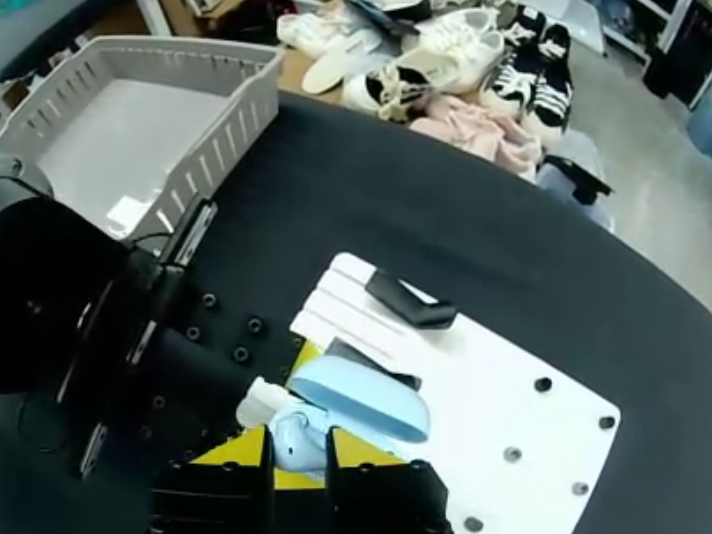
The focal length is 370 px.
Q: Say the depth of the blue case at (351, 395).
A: 11.5 centimeters.
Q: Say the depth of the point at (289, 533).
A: 22.1 centimeters.
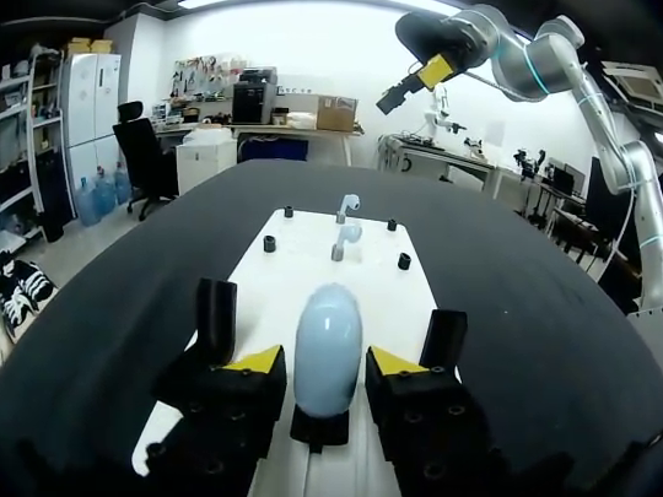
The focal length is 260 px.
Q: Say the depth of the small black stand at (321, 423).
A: 8.2 centimeters.
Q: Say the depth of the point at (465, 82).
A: 229.7 centimeters.
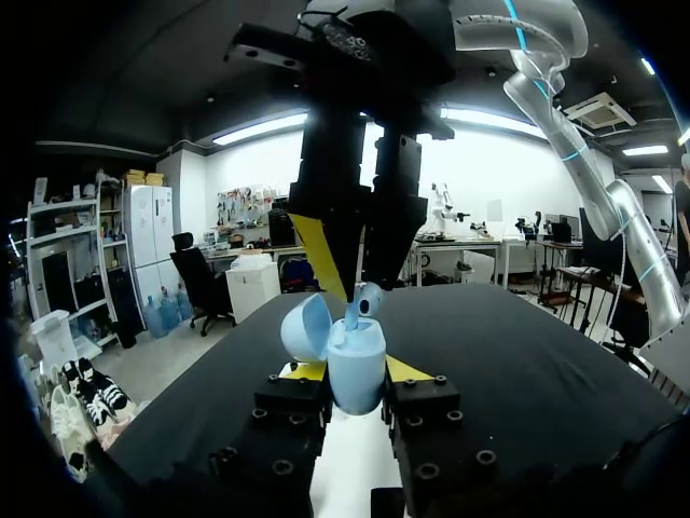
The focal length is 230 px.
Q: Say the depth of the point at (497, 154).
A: 263.4 centimeters.
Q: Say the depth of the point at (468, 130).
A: 263.1 centimeters.
